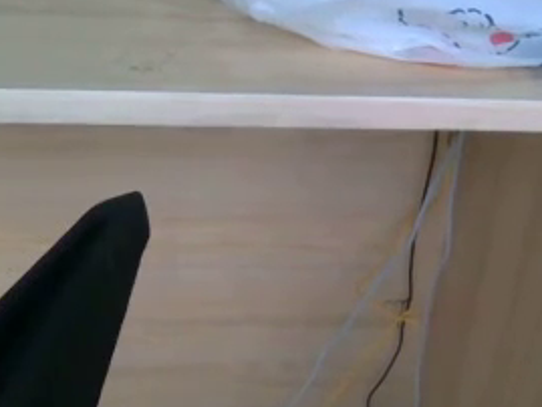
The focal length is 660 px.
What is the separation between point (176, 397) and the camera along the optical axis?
3.924ft

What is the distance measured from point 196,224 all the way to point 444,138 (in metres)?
0.369

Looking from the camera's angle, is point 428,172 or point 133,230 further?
point 428,172

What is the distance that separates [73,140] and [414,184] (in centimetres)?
45.4

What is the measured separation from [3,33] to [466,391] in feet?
2.293

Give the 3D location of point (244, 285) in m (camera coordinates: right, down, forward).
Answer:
(-0.041, 0.131, 1.031)

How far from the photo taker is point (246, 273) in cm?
101.7

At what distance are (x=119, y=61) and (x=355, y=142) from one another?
53.8cm

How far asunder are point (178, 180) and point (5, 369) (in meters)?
0.839

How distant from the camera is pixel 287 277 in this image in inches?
40.13

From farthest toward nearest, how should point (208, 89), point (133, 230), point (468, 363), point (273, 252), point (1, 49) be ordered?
point (273, 252) → point (468, 363) → point (1, 49) → point (208, 89) → point (133, 230)

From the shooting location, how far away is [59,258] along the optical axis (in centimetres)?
11.0

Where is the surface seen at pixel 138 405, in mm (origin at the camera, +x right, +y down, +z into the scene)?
(-240, 371, 1214)

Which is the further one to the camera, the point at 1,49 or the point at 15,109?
the point at 1,49

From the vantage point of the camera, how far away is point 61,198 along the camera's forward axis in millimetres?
948

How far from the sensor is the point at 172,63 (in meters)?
0.374

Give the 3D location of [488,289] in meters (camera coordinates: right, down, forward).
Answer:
(0.261, 0.106, 0.769)

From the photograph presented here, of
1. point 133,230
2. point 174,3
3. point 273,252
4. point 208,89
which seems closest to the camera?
point 133,230

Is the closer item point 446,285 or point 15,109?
point 15,109

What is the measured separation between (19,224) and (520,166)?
68.7cm

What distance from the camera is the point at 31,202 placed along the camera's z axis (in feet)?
3.132

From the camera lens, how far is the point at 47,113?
13.62 inches

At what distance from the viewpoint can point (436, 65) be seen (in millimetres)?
372
